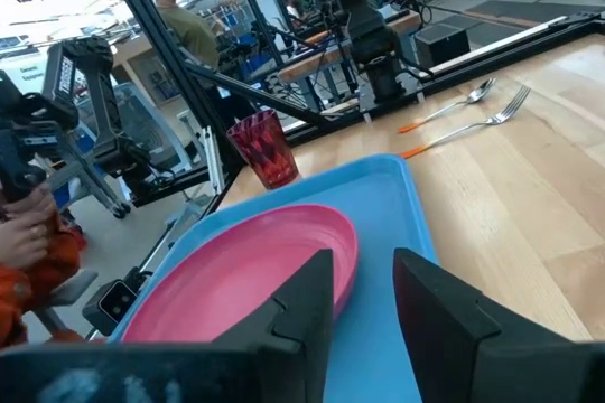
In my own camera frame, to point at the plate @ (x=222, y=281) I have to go down.
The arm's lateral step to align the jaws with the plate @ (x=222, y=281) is 14.1 centimetres to the left.
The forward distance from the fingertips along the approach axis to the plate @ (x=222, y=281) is 26.1 centimetres.
